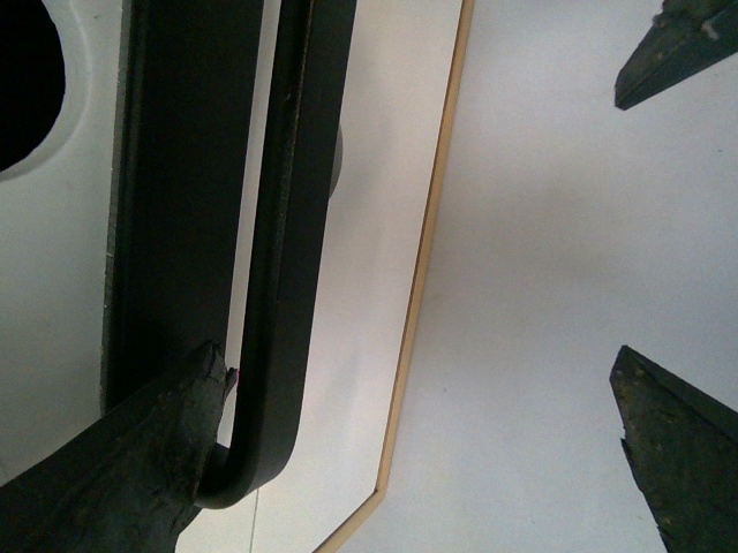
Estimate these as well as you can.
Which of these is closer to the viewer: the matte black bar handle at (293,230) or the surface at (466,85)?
The nearer one is the matte black bar handle at (293,230).
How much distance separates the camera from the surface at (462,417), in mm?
About 240 millimeters from the camera.
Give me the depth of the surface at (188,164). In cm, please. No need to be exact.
Depth: 9 centimeters.
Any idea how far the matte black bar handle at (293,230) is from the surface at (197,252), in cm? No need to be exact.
3 centimeters
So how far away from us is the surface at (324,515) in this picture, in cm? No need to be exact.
Around 20 centimeters.
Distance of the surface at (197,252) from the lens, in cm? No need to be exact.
Close to 9 centimeters.
